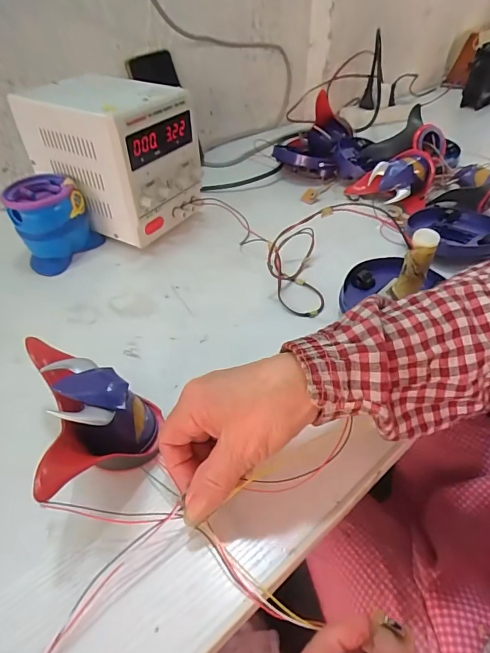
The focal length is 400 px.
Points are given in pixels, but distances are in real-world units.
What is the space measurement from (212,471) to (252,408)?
48 millimetres

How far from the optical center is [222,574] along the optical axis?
9.50 inches

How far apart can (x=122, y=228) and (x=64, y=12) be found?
0.28 metres

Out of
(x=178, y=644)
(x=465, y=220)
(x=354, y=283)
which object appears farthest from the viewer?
(x=465, y=220)

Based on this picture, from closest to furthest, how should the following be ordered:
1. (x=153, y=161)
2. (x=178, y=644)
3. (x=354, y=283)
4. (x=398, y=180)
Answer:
1. (x=178, y=644)
2. (x=354, y=283)
3. (x=153, y=161)
4. (x=398, y=180)

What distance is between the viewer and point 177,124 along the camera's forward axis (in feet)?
1.56

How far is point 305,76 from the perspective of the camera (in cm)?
84.1

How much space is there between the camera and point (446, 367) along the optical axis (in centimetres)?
24.5

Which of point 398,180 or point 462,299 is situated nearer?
point 462,299

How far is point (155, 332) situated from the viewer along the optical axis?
1.310 feet

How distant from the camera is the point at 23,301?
0.43m

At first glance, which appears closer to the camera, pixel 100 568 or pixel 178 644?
pixel 178 644

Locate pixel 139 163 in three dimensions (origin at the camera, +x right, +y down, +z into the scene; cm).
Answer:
(-11.3, -17.5, 44.4)

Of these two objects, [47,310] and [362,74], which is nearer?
[47,310]

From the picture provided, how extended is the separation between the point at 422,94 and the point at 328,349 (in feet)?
3.39

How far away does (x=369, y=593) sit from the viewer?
15.42 inches

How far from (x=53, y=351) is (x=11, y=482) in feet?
0.32

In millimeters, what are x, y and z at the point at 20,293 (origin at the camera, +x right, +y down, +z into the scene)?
(-244, -36, 444)

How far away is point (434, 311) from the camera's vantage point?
250 mm

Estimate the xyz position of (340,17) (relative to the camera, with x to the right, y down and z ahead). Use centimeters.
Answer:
(17.3, -56.2, 75.2)

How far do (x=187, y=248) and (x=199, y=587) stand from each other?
381mm

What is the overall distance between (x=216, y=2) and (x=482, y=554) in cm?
78.4

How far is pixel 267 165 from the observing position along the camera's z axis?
0.68m
